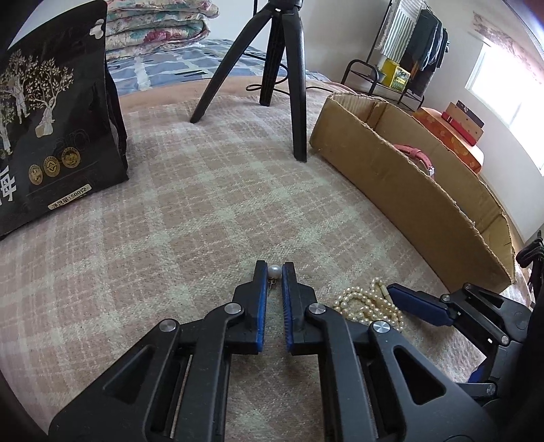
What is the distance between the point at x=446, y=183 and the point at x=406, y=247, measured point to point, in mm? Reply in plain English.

Taking depth into account, the point at x=446, y=183 and the point at x=406, y=247 are 171 mm apart.

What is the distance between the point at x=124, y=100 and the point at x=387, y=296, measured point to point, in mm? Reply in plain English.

Taking depth into account, the point at x=124, y=100 and the point at x=387, y=296 are 395 mm apart.

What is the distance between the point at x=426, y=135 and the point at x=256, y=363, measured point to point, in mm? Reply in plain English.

Taking depth into account, the point at x=426, y=135 and the point at x=256, y=363 are 336 mm apart.

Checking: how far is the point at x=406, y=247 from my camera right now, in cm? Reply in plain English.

The camera is separated from the point at x=406, y=247 by 15.9 cm.

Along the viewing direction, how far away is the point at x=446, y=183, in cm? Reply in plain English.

The point at x=446, y=183 appears at a camera distance of 22.9 cm.

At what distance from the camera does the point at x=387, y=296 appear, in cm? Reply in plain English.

The camera is separated from the point at x=387, y=296 by 12.5 cm.

